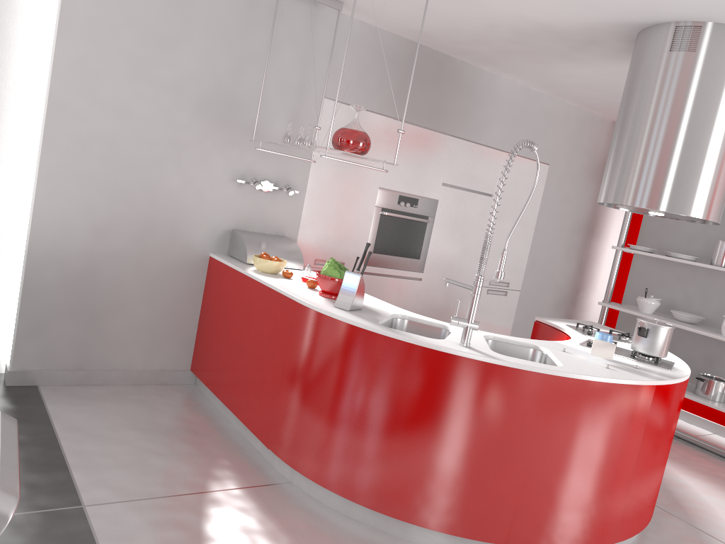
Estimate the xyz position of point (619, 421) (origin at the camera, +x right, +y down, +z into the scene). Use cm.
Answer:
(111, 65, 272)

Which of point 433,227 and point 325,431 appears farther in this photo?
point 433,227

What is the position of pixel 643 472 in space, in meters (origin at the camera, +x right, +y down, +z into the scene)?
(1.30, 0.93, 2.91)

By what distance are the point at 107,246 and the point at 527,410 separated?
2540mm

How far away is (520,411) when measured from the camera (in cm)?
260

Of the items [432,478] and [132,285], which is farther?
[132,285]

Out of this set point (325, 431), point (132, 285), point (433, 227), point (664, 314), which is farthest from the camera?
point (664, 314)

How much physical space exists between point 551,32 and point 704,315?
3.04 m

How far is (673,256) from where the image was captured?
5.13 m

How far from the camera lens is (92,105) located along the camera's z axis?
349 centimetres

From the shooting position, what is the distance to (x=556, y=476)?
2667 mm

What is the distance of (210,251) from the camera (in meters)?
4.05

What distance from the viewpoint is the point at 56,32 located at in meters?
3.33

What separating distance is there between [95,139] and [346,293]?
5.70ft

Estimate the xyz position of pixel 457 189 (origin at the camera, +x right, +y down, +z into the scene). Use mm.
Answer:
(774, -671, 5105)

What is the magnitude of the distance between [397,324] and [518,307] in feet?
9.60

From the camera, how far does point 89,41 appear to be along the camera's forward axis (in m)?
3.42

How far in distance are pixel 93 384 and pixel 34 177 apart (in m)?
1.26

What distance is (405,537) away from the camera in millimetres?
2752

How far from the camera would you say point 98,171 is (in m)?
3.58

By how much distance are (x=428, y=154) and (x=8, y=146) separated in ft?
9.33

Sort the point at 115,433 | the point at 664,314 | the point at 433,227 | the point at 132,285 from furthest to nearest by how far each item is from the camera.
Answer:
the point at 664,314 → the point at 433,227 → the point at 132,285 → the point at 115,433
